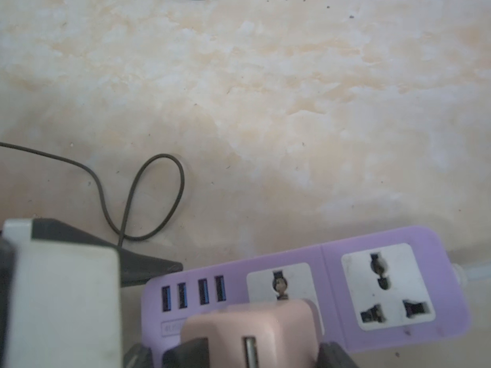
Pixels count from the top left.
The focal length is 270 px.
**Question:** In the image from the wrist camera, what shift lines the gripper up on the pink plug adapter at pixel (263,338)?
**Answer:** 0.8 centimeters to the right, 1.7 centimeters up

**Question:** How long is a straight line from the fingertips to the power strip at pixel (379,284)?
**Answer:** Approximately 7.0 centimeters

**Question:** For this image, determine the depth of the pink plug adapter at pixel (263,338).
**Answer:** Approximately 7.8 centimeters

